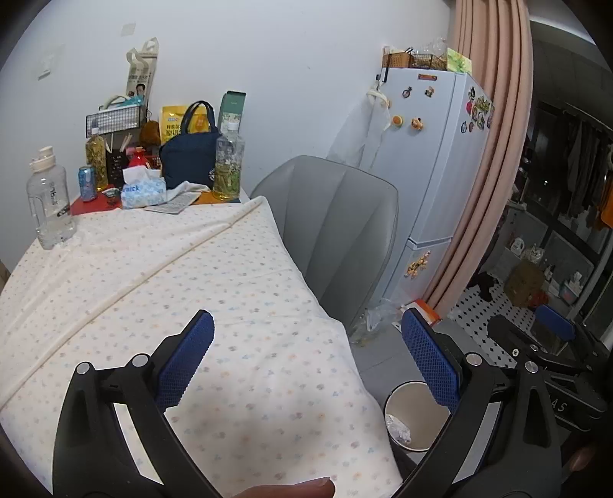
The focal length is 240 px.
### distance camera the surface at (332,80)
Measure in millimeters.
985 mm, roughly.

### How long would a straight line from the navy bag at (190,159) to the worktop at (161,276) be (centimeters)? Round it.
Straight line: 44 cm.

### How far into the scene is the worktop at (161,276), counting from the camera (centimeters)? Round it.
It's roughly 35 cm from the lens.

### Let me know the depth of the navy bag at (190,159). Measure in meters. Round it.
0.63 m or so.

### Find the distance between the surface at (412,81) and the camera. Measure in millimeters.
About 865 mm.

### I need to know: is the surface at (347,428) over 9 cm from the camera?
yep

